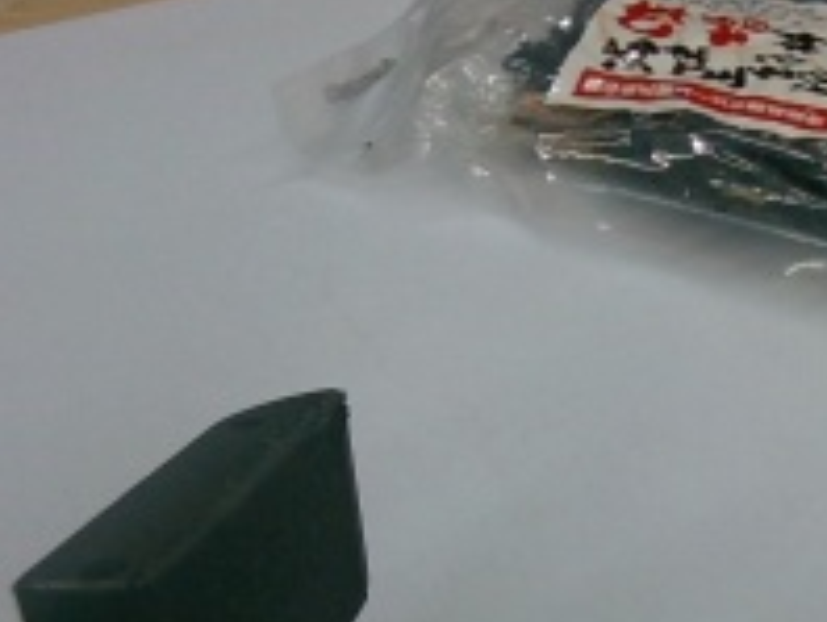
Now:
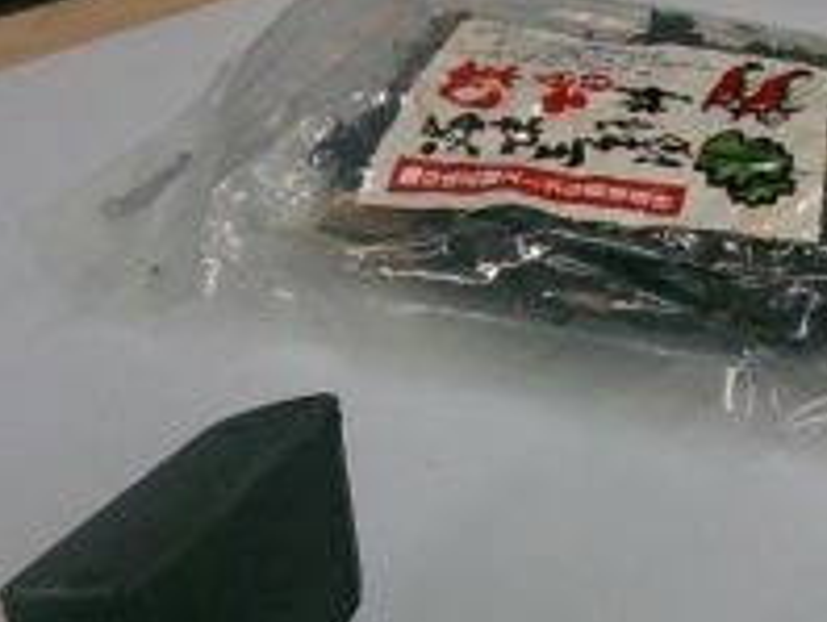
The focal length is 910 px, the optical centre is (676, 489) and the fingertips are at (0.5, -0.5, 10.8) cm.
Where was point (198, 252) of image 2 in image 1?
[411, 128]
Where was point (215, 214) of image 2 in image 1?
[427, 98]
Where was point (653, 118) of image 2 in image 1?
[807, 56]
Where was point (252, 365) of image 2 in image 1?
[447, 229]
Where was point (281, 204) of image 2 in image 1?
[481, 97]
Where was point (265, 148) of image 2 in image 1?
[469, 51]
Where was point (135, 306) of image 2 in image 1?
[353, 171]
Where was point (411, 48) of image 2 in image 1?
out of view
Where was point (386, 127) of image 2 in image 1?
[572, 44]
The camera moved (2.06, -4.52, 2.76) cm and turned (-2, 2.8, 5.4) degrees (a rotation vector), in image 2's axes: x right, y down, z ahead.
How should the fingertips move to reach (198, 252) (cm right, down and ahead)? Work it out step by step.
Same point in image 1: (411, 128)
Lens distortion: small
Without the rotation = (411, 128) rotated by (2, -2.8, -5.4) degrees = (322, 114)
Disparity in y = 114 - 252 = -138 px
Pixels from centre = 114 - 489 = -375 px
Depth = (focal length × move down - pixels from centre × move ahead) / disparity = (910 × (-4.52) - (-375) × 2.76) / (-138) = (-4113.2 - (-1035)) / (-138) = -3078.2 / (-138) = 22.3 cm
Right of the camera = (x - centre x) × depth / focal length = (198 - 676) × 22.3 / 910 = -11.7 cm
Down from the camera = (y - centre y) × depth / focal length = (252 - 489) × 22.3 / 910 = -5.8 cm
Offset = (right, down, depth) - fingertips = (-11.7, -5.8, 22.3) - (0.5, -0.5, 10.8) = (-12.2, -5.3, 11.5) cm
Between the fingers? no
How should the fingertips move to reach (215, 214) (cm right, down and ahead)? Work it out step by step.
Same point in image 1: (427, 98)
Lens distortion: small
Without the rotation = (427, 98) rotated by (2, -2.8, -5.4) degrees = (336, 82)
Disparity in y = 82 - 214 = -132 px
Pixels from centre = 82 - 489 = -407 px
Depth = (focal length × move down - pixels from centre × move ahead) / disparity = (910 × (-4.52) - (-407) × 2.76) / (-132) = (-4113.2 - (-1123.32)) / (-132) = -2989.88 / (-132) = 22.7 cm
Right of the camera = (x - centre x) × depth / focal length = (215 - 676) × 22.7 / 910 = -11.5 cm
Down from the camera = (y - centre y) × depth / focal length = (214 - 489) × 22.7 / 910 = -6.9 cm
Offset = (right, down, depth) - fingertips = (-11.5, -6.9, 22.7) - (0.5, -0.5, 10.8) = (-12.0, -6.4, 11.9) cm
Between the fingers? no
